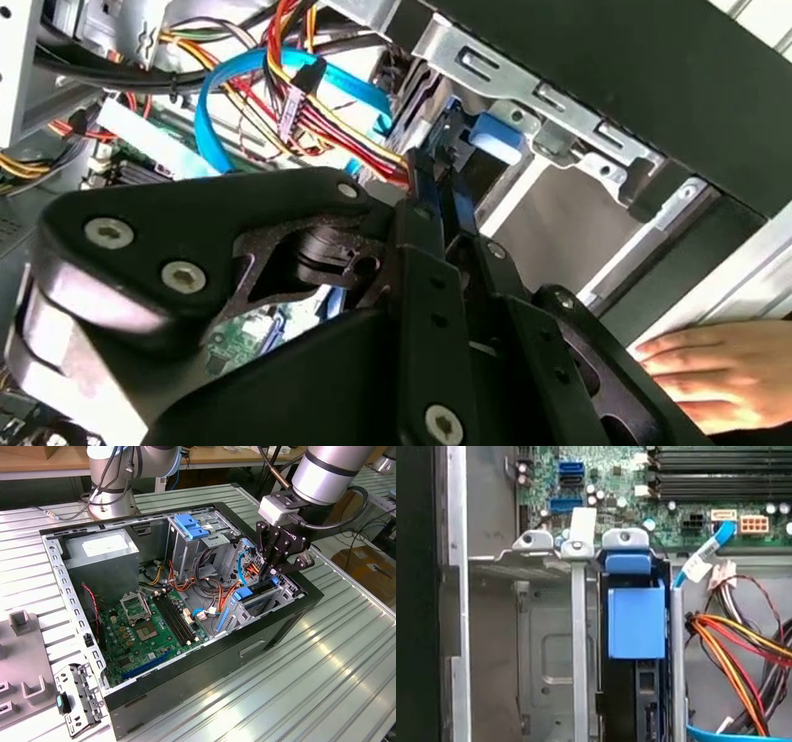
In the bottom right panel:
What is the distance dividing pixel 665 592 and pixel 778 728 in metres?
0.199

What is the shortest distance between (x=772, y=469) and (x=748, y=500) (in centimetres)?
2.6

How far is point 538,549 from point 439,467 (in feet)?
0.142

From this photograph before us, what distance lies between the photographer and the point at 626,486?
308 mm

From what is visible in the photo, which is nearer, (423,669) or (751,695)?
(423,669)

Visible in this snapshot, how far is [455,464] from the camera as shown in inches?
6.45

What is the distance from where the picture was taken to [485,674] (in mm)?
253

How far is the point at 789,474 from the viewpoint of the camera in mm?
295

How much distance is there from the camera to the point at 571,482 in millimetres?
309

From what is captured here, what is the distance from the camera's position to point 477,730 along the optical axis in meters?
0.230

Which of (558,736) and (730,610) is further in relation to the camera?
(558,736)

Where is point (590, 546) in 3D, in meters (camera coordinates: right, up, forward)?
(-0.001, 0.018, 0.168)

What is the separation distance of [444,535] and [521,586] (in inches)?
6.53

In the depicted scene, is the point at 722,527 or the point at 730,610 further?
the point at 730,610

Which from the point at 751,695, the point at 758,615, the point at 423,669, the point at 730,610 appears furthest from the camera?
the point at 758,615

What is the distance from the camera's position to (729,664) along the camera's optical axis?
0.246 meters

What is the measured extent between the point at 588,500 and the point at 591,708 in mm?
167

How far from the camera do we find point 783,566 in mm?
307

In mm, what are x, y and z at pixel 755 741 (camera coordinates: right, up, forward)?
(77, -71, 203)

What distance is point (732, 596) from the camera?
29.1 cm

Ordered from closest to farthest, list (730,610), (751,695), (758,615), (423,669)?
(423,669) → (751,695) → (730,610) → (758,615)

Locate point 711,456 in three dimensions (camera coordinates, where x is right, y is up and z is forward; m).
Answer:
(0.080, 0.094, 0.299)

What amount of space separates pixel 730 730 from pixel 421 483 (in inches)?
7.69
